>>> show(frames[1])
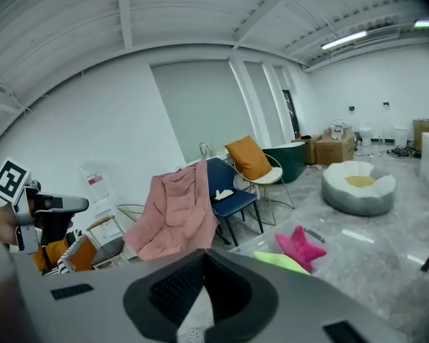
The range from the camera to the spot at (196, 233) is 0.62m.
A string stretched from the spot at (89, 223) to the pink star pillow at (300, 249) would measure 2.08m.
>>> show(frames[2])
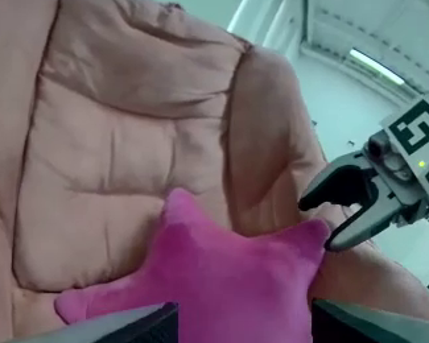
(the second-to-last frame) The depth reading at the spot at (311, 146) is 2.18m.
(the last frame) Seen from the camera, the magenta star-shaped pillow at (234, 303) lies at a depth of 0.18m.
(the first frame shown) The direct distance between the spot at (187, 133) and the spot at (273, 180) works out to 1.37m.
